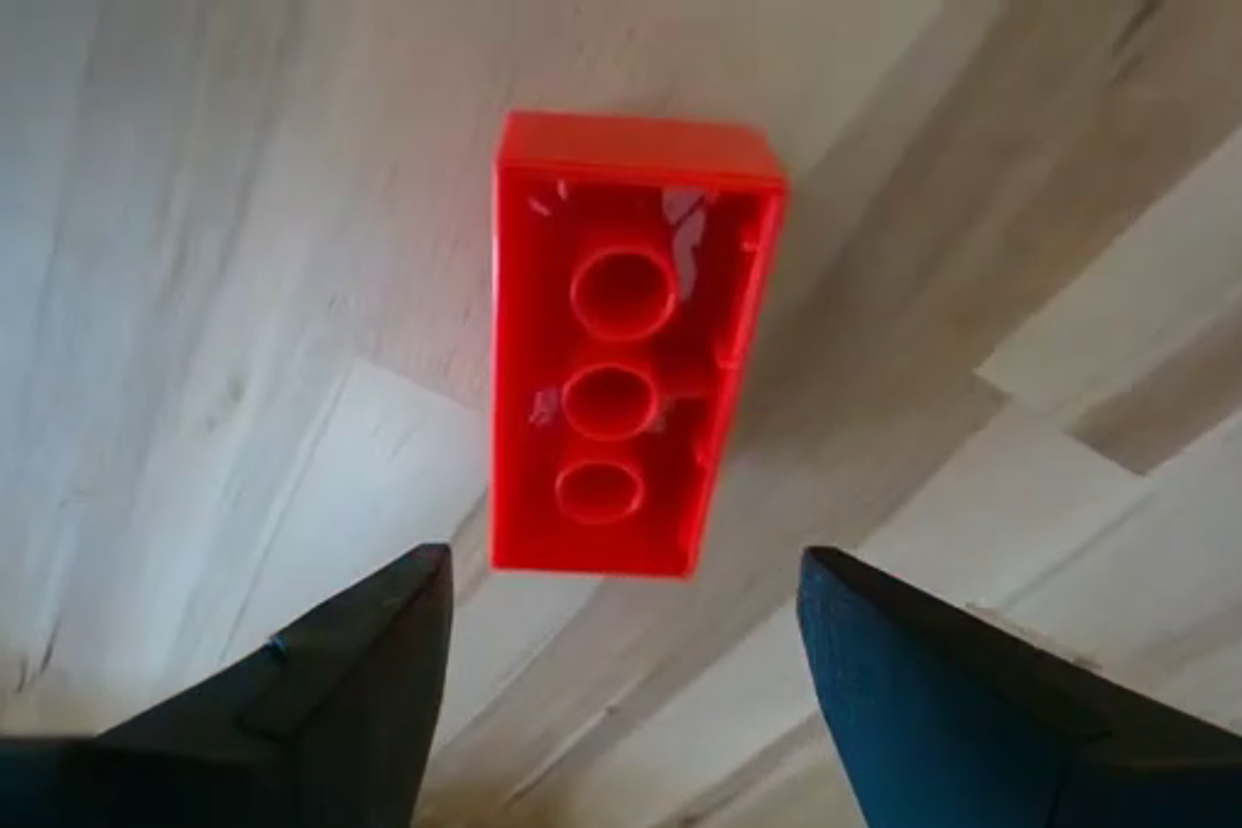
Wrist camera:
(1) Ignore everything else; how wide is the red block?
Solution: 3.2 cm
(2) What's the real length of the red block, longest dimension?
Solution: 6.5 cm
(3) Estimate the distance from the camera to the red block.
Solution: 9.3 cm
